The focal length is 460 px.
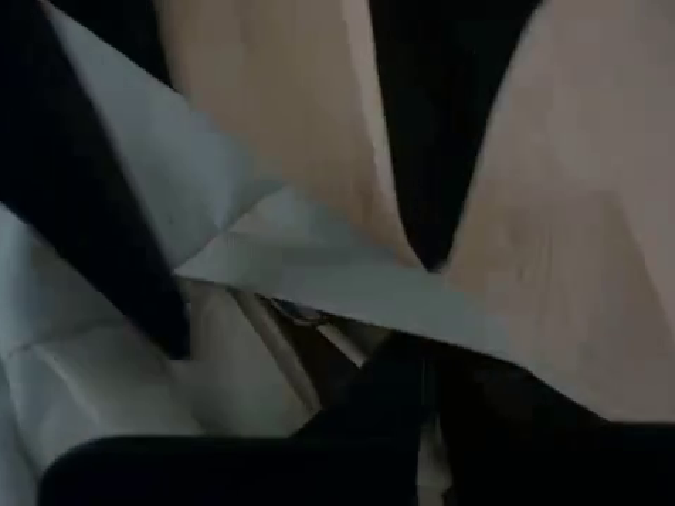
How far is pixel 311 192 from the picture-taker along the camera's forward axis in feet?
0.619

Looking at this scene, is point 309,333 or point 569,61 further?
point 569,61

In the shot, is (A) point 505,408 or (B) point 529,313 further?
(B) point 529,313

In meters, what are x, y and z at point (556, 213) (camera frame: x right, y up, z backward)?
(0.083, 0.015, -0.168)

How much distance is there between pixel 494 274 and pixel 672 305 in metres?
0.062

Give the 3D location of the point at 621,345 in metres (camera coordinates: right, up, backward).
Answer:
(0.097, -0.032, -0.149)

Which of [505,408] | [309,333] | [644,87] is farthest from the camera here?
[644,87]

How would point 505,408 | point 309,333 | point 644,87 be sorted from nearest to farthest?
point 505,408 < point 309,333 < point 644,87

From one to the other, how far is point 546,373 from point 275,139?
142 millimetres

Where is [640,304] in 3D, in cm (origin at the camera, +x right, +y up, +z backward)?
(10.6, -1.8, -15.2)

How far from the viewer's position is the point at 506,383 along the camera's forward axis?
0.067 meters

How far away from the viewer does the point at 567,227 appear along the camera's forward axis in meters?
0.165

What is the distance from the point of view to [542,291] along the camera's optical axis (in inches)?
6.27

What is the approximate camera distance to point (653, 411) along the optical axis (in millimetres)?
140

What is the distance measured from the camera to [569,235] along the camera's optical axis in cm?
16.4

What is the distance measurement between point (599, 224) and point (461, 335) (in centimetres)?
10.9

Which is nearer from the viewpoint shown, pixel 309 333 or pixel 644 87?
pixel 309 333

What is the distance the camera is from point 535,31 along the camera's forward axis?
0.647 feet

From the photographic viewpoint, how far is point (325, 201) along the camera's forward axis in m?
0.186

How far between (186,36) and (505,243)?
0.181m

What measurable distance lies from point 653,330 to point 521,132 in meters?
0.090

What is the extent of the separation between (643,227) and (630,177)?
2.1 centimetres

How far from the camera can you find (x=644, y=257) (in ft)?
0.514
